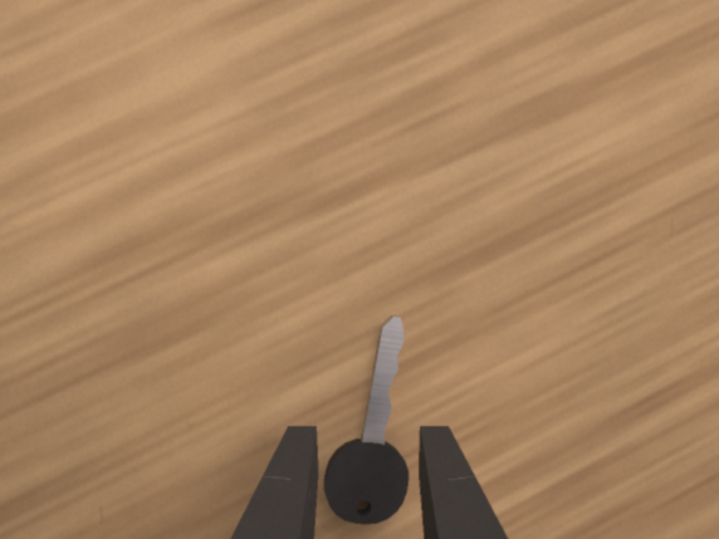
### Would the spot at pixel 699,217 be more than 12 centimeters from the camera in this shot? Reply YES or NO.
YES.

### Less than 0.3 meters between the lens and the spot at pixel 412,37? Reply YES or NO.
YES.

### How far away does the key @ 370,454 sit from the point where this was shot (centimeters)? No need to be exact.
Looking through the camera, the key @ 370,454 is about 17 centimeters away.

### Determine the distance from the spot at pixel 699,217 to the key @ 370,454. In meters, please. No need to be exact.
A string stretched from the spot at pixel 699,217 to the key @ 370,454 would measure 0.11 meters.

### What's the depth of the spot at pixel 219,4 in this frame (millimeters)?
In this image, the depth of the spot at pixel 219,4 is roughly 154 millimeters.

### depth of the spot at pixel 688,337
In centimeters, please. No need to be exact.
The distance between the lens and the spot at pixel 688,337 is 19 centimeters.

